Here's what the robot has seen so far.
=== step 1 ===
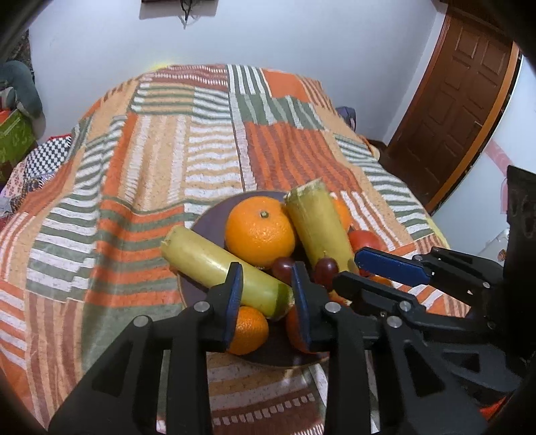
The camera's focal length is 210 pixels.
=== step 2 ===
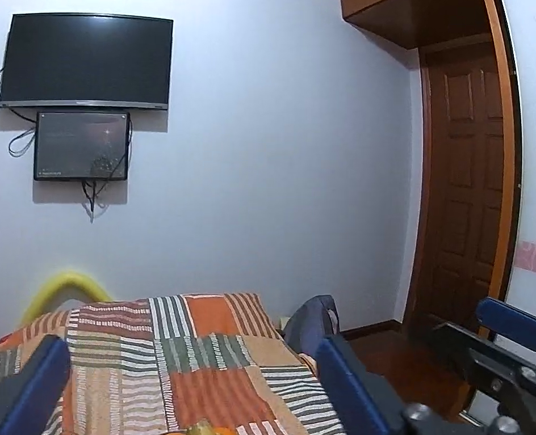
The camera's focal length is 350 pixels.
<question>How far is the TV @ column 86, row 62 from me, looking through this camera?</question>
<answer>47.3 inches</answer>
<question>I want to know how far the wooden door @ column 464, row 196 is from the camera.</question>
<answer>76.7 inches</answer>
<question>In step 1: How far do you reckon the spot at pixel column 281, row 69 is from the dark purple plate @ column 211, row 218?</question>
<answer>50.3 inches</answer>
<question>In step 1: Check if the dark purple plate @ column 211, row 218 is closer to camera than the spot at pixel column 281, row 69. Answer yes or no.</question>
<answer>Yes</answer>
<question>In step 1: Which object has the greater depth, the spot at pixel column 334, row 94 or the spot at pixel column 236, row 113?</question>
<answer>The spot at pixel column 334, row 94</answer>
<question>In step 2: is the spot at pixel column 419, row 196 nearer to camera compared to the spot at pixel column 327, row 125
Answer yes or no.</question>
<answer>No</answer>
